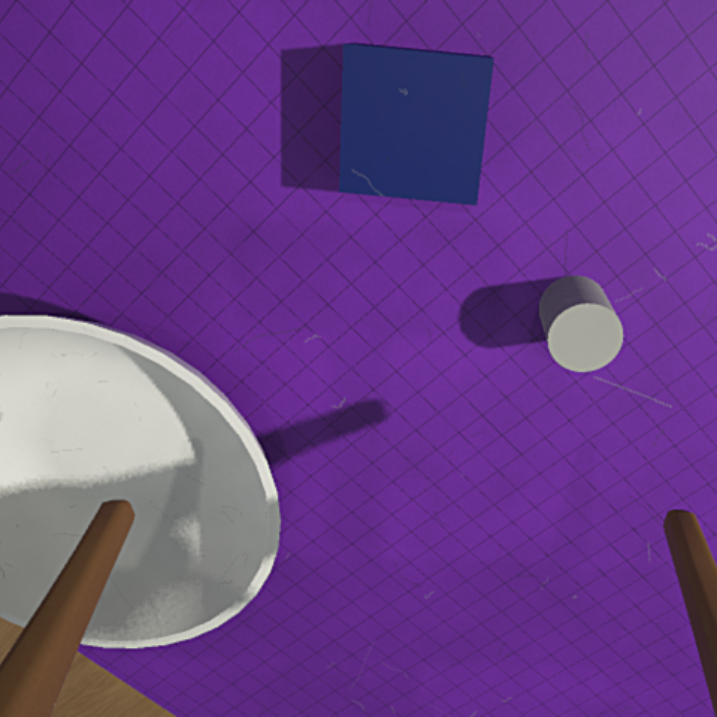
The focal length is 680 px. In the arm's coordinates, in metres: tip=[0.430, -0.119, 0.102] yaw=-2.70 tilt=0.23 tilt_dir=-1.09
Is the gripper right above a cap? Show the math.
Cap: at (580, 324)
Spot straight below the gripper: (414, 372)
Offset right in the image ≈ 0.042 m
Offset up in the image ≈ 0.025 m
Image right, in the arm's axes = (cos(yaw), sin(yaw)) = (cos(-2.70), sin(-2.70)) = (-0.904, -0.427)
Image up, in the arm's axes = (-sin(yaw), cos(yaw)) = (0.427, -0.904)
Move = offset right × image right + offset up × image up = 0.042 × (-0.904, -0.427) + 0.025 × (0.427, -0.904) = (-0.027, -0.041) m
Target = tip + move = (0.430, -0.119) + (-0.027, -0.041) = (0.403, -0.160) m
Length of the move = √((-0.027)² + (-0.041)²) = 0.049 m
Lined up (within 0.02 m)? 0.049 ≥ 0.02, so no
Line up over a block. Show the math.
Block: at (413, 123)
Spot straight below the gripper: (414, 372)
Offset right in the image ≈ 0.001 m
Offset up in the image ≈ 0.070 m
Image right, in the arm's axes = (cos(yaw), sin(yaw)) = (cos(-2.70), sin(-2.70)) = (-0.904, -0.427)
Image up, in the arm's axes = (-sin(yaw), cos(yaw)) = (0.427, -0.904)
Move = offset right × image right + offset up × image up = 0.001 × (-0.904, -0.427) + 0.070 × (0.427, -0.904) = (0.029, -0.064) m
Target = tip + move = (0.430, -0.119) + (0.029, -0.064) = (0.459, -0.183) m
Length of the move = √(0.029² + (-0.064)²) = 0.070 m
Lined up before moving (within 0.02 m)? 0.070 ≥ 0.02, so no
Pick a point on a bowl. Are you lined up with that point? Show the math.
Bowl: at (59, 444)
Spot straight below the gripper: (414, 372)
Offset right in the image ≈ -0.108 m
Offset up in the image ≈ -0.024 m
Image right, in the arm's axes = (cos(yaw), sin(yaw)) = (cos(-2.70), sin(-2.70)) = (-0.904, -0.427)
Image up, in the arm's axes = (-sin(yaw), cos(yaw)) = (0.427, -0.904)
Move = offset right × image right + offset up × image up = -0.108 × (-0.904, -0.427) + (-0.024) × (0.427, -0.904) = (0.087, 0.068) m
Target = tip + move = (0.430, -0.119) + (0.087, 0.068) = (0.517, -0.051) m
Length of the move = √(0.087² + 0.068²) = 0.110 m
Lined up (within 0.02 m)? 0.110 ≥ 0.02, so no
